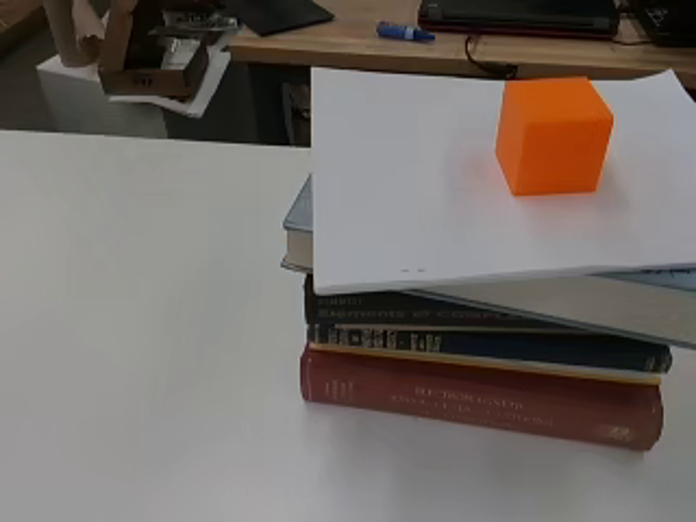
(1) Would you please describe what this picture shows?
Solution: The picture shows an orange cube resting on a white sheet on top of a stack of books on a white table, with a wooden desk holding various items in the background.
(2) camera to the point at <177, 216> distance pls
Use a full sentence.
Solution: The depth at the point at <177, 216> is 26.5 inches.
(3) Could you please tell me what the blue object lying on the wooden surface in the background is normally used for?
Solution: It looks like a marker pen, which is normally used for writing or drawing.
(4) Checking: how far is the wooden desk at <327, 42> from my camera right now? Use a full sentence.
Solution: Along the camera's viewing axis, the wooden desk at <327, 42> is 49.4 inches out.
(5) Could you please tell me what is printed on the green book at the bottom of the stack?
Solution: The book at the bottom of the stack is actually dark red, not green, and the lettering on its spine is hard to read.
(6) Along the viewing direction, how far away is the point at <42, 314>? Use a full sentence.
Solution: The camera is separated from the point at <42, 314> by 22.4 inches.
